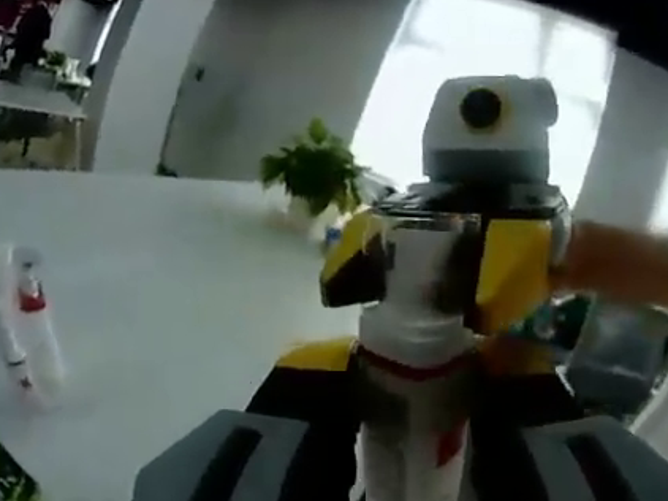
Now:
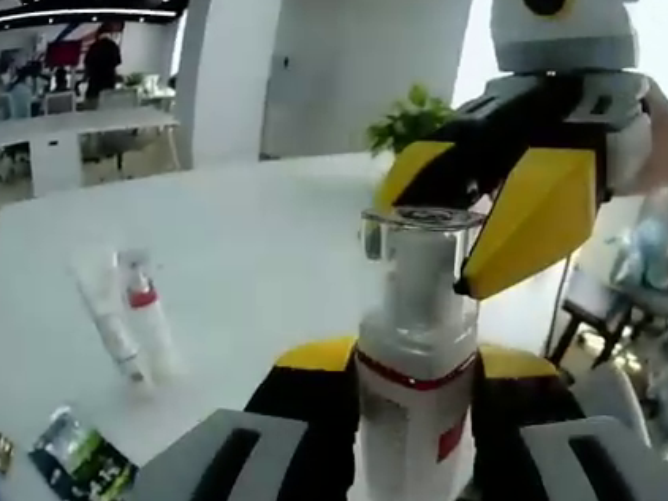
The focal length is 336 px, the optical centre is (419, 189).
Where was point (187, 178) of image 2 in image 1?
[92, 179]
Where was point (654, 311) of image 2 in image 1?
hidden
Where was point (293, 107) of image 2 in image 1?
[198, 122]
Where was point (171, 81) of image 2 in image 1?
[89, 70]
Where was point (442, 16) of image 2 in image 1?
[358, 56]
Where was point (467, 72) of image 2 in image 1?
[372, 115]
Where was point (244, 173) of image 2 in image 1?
[140, 185]
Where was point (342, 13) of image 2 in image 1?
[264, 35]
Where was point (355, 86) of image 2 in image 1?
[261, 112]
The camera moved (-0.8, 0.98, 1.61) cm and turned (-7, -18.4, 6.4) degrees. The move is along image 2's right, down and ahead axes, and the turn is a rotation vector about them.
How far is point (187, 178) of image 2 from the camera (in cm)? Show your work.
In image 1: (92, 179)
Lens distortion: too large to triangulate
Depth ≈ 90.8 cm
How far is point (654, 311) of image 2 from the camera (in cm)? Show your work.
In image 1: hidden, so can't triangulate
Depth ≈ 109.0 cm
